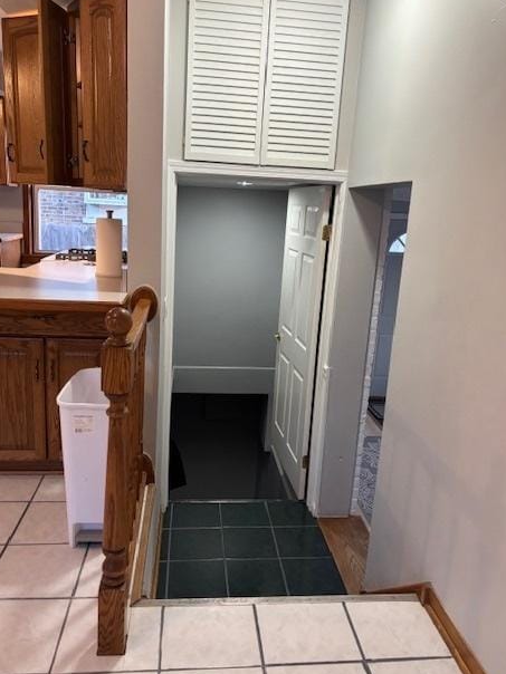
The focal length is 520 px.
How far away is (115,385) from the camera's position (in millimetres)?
1387

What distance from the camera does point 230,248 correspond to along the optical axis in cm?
522

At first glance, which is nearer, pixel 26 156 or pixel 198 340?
pixel 26 156

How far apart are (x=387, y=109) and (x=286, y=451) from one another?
2.61m

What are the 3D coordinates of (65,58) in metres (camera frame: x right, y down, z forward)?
(-0.93, -1.38, 2.56)

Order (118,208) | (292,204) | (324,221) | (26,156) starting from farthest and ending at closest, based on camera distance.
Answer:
(118,208)
(292,204)
(324,221)
(26,156)

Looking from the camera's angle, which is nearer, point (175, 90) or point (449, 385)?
point (449, 385)

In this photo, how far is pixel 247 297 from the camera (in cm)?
535

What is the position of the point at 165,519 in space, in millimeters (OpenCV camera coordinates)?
(-583, 1222, 3505)

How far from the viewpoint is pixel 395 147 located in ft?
7.94

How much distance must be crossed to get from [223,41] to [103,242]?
1322 millimetres

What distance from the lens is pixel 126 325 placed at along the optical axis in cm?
137

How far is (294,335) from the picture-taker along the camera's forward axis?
3996 millimetres

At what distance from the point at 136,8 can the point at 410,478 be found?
7.27ft

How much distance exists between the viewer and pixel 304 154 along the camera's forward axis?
10.1 ft

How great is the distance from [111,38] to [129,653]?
2419 mm

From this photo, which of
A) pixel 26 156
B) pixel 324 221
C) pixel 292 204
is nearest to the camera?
pixel 26 156

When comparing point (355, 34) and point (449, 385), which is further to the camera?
point (355, 34)

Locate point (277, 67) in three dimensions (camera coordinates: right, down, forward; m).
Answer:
(0.14, -1.52, 2.93)

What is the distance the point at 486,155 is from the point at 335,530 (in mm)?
2635

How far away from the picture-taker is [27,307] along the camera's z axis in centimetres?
223

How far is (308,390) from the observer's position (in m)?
3.62

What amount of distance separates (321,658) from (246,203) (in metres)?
4.27
